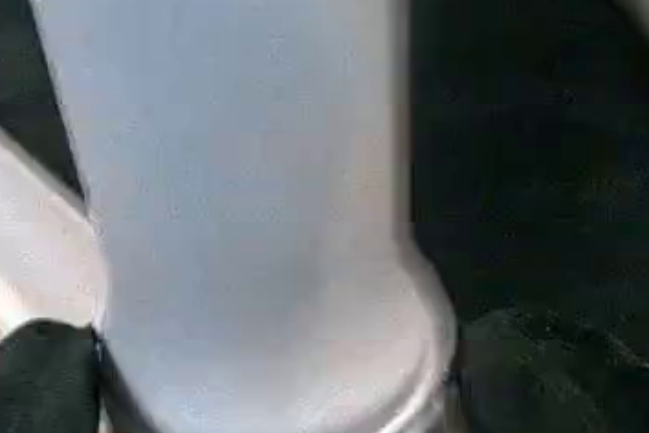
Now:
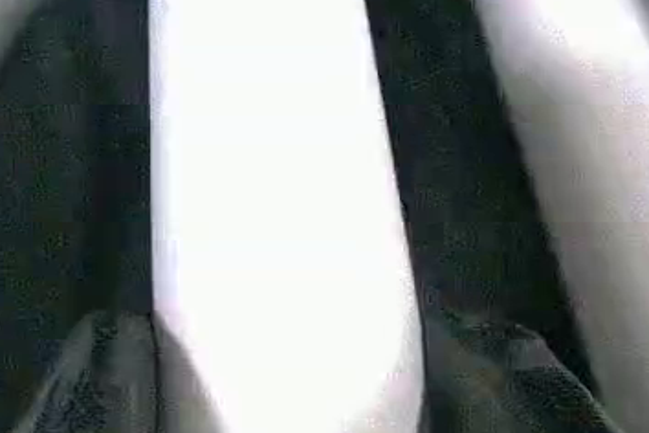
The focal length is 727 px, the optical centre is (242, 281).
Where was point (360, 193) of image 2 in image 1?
out of view
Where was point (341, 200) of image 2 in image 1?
out of view
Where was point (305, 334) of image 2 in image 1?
out of view
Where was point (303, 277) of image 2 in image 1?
out of view
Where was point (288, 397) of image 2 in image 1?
out of view
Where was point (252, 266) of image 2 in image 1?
out of view
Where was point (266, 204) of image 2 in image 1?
out of view
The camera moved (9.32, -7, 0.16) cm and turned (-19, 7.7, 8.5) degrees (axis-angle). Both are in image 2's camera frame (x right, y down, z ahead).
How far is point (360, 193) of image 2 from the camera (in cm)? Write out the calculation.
Match in image 1: out of view, so can't triangulate
Depth ~ 10.8 cm
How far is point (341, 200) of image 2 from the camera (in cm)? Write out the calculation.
Match in image 1: out of view, so can't triangulate
Depth ~ 10.7 cm
